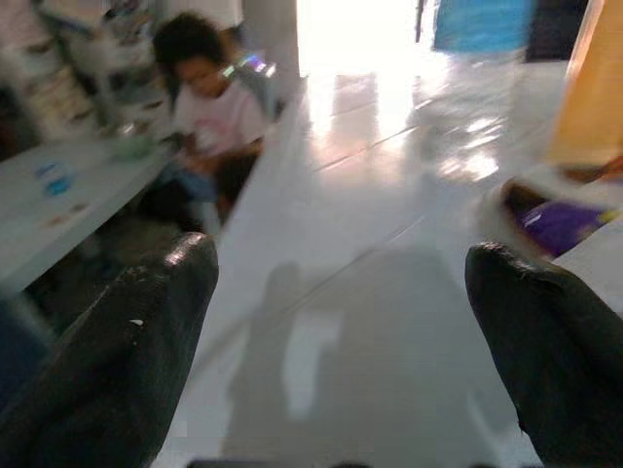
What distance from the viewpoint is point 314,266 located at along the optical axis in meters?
0.223

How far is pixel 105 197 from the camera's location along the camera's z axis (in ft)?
2.932

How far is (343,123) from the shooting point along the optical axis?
461 mm

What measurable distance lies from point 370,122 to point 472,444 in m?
0.382

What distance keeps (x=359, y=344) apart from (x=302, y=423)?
44mm

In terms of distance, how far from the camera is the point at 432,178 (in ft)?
1.047

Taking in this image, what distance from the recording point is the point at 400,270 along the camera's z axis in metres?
0.218

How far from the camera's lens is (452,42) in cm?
26.0

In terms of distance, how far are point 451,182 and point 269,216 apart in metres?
0.146

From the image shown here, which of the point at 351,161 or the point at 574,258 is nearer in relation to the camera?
the point at 574,258

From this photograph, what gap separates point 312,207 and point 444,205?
93 mm

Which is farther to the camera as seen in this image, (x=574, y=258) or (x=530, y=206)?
(x=530, y=206)

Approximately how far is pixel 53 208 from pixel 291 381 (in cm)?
91.4

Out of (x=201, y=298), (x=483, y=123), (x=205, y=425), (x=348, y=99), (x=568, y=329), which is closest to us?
(x=568, y=329)

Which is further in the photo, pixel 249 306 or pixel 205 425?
pixel 249 306

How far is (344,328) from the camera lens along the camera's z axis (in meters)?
0.183

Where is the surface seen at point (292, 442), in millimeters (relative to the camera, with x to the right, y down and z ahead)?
(-8, 74, 138)

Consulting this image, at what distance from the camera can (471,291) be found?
0.100m

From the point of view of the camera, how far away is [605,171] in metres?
0.247

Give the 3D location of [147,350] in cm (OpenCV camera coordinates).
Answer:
(-2.7, 1.9, 6.4)

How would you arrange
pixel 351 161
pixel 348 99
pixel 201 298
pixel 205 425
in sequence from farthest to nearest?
pixel 348 99
pixel 351 161
pixel 205 425
pixel 201 298

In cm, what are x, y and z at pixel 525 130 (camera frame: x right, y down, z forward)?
(22.1, -10.7, 41.2)

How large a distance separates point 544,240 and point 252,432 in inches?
6.31
